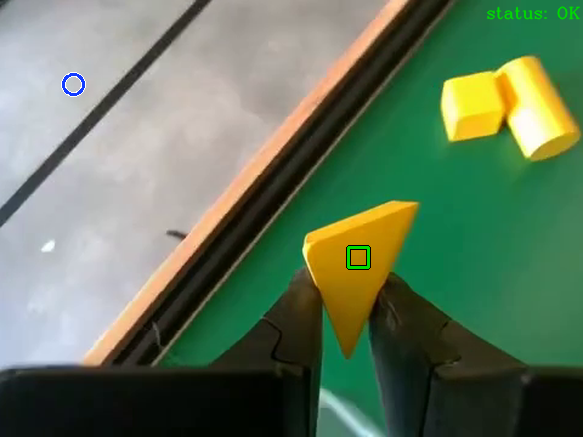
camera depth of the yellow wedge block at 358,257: 3.4 in
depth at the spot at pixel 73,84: 64.3 in
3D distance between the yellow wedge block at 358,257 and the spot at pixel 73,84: 73.7 in
